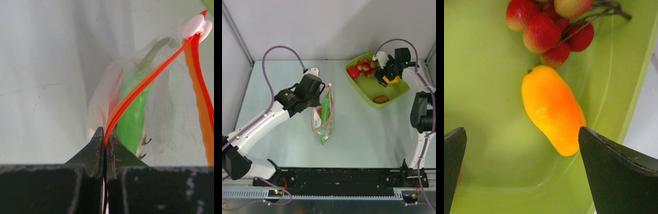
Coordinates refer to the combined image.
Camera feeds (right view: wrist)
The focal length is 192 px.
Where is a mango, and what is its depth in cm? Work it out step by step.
Position in the image: (552, 111)
Endpoints: (535, 126), (574, 95)
Apparent size = √((574 - 535)² + (126 - 95)²) = 50 px
True size ≈ 5.8 cm
Distance = focal length · true size / apparent size = 192 · 5.8 / 50 = 22.3 cm
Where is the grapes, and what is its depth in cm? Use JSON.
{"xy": [550, 31], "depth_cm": 19.5}
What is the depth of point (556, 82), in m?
0.22
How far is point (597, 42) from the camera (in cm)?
26.1
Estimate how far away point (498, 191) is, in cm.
26.1
